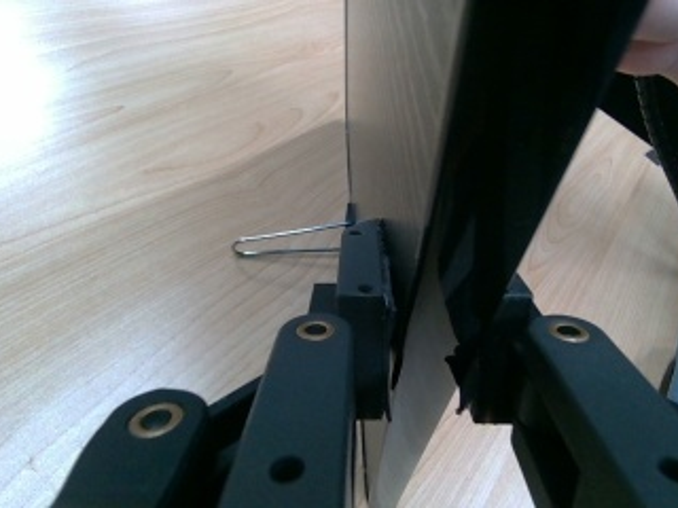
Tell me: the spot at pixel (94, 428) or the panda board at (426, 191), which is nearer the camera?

the panda board at (426, 191)

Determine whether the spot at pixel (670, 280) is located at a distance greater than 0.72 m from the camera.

no

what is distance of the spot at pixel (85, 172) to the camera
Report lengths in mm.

281 mm

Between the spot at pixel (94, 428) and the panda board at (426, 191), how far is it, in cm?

20.3 cm

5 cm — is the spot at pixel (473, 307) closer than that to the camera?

no

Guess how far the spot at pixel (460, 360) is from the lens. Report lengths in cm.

7.8 cm

